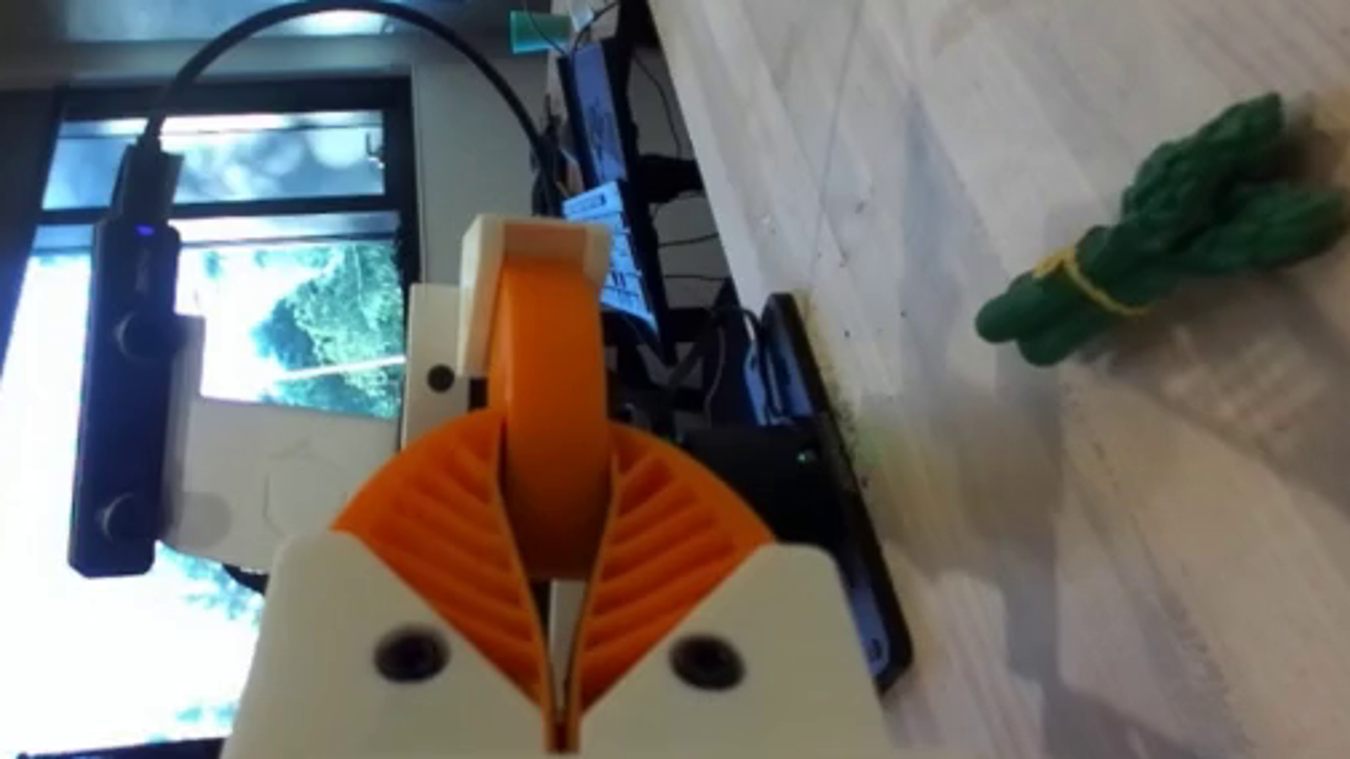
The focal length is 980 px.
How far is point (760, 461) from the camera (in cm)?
43.7
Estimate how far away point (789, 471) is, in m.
0.44
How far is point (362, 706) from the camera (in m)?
0.11
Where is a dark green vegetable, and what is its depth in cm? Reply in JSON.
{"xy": [1161, 244], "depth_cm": 21.0}
